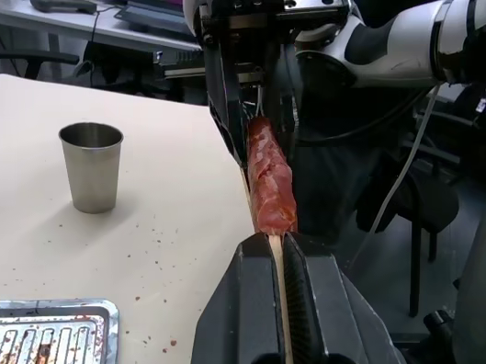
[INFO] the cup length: 9.8 cm
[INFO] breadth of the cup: 4.8 cm
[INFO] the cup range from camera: 34.5 cm
